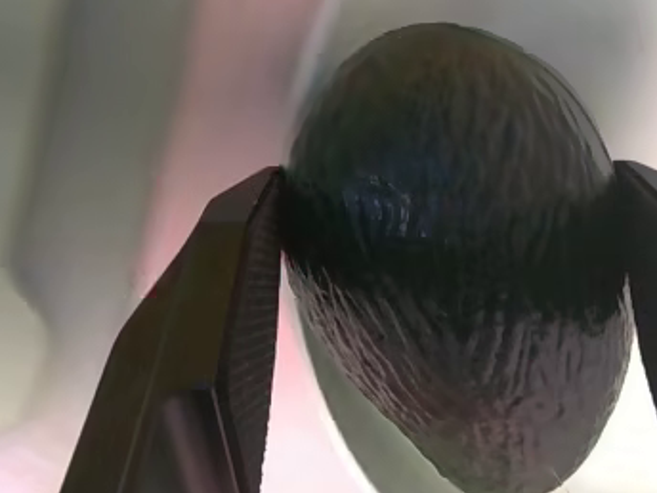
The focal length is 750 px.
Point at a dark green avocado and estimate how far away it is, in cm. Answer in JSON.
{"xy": [449, 207], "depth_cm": 10.3}
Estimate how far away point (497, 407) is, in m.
0.114
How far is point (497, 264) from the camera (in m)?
0.105
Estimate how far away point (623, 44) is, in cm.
16.3
